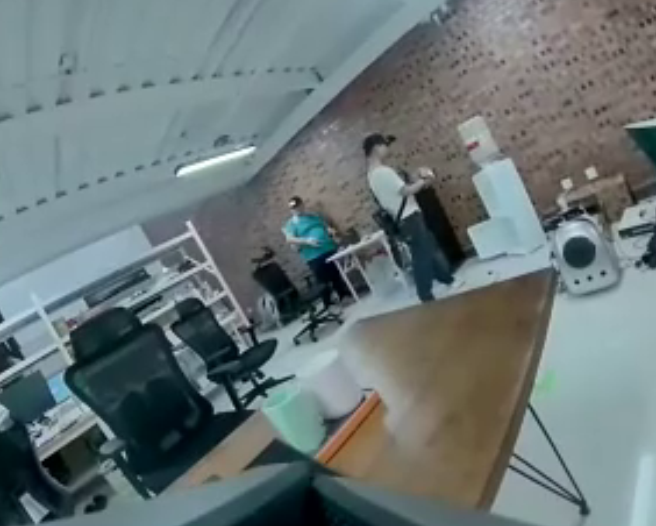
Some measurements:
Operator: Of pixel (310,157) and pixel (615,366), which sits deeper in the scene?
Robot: Pixel (310,157) is further.
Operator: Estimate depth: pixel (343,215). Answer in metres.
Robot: 4.37 meters or so.
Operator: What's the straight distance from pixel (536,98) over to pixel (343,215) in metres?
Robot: Roughly 2.47 meters.
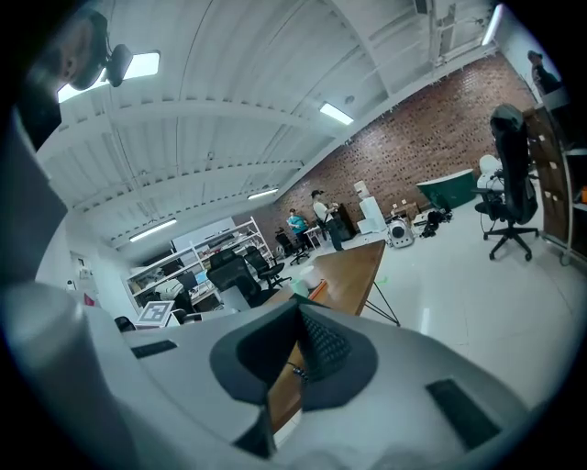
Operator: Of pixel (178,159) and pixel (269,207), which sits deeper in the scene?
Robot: Pixel (269,207) is further.
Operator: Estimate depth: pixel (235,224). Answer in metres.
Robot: 4.67 meters or so.
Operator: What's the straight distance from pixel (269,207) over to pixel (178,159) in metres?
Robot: Roughly 3.49 meters.
